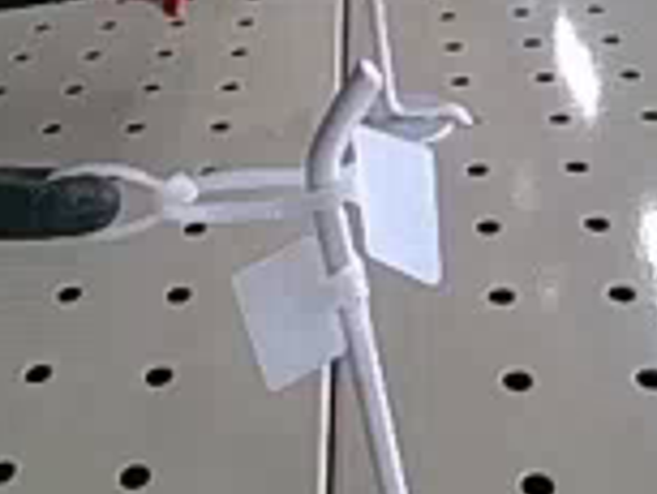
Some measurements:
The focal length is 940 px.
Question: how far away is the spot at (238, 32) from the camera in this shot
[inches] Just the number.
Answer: 14.6

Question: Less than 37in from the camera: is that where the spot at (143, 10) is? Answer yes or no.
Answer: yes

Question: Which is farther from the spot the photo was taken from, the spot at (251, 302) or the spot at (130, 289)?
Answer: spot at (130, 289)

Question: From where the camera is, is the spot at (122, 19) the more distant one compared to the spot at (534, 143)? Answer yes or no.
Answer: yes

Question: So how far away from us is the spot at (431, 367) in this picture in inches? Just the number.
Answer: 8.6

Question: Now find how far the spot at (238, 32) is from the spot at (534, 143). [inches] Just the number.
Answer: 5.5

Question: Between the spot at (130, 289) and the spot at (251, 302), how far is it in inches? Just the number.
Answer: 5.0

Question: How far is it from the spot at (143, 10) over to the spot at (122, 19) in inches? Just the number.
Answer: 0.4

